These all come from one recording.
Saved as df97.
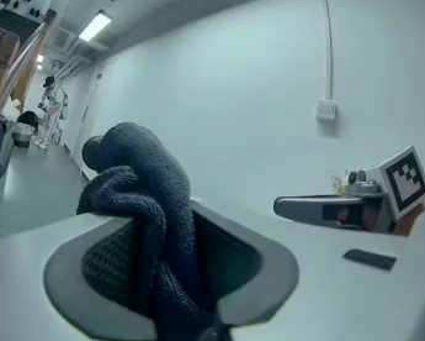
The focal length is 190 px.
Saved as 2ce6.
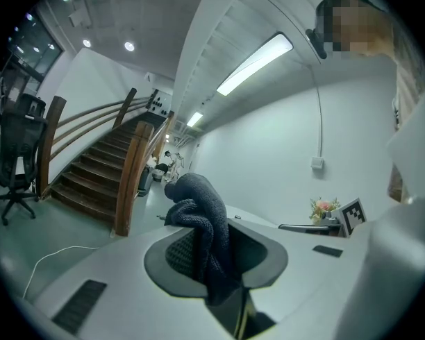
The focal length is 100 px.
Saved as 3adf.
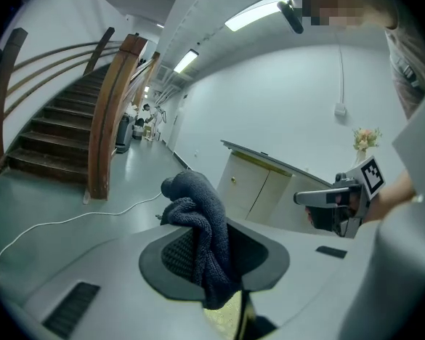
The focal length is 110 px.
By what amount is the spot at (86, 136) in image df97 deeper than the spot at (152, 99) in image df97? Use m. About 1.03 metres.
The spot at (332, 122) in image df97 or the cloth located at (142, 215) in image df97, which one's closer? Pretty sure it's the cloth located at (142, 215) in image df97.
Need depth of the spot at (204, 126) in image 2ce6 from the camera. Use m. I'd say 3.67 metres.
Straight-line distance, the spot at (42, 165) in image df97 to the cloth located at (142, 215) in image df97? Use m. Roughly 3.30 metres.
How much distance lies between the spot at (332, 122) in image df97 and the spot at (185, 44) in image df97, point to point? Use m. Looks like 1.38 metres.
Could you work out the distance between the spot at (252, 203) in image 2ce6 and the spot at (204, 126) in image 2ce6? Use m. Around 3.31 metres, point to point.
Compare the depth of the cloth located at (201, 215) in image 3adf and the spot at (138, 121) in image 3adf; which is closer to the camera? That would be the cloth located at (201, 215) in image 3adf.
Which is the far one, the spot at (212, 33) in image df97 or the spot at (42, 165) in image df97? The spot at (42, 165) in image df97 is the more distant one.
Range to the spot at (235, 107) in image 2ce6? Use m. About 2.11 metres.
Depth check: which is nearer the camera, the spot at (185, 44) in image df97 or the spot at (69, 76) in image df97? The spot at (185, 44) in image df97, it seems.
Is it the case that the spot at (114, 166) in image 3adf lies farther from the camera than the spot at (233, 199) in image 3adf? Yes.
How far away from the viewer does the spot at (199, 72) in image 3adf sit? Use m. That's 2.48 metres.
